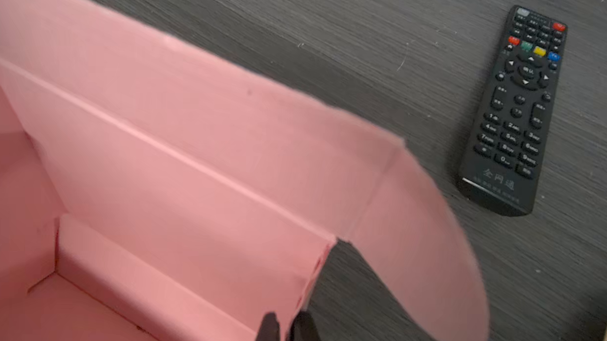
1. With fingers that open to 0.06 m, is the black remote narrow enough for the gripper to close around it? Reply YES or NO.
YES
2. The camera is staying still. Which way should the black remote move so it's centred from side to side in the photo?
left
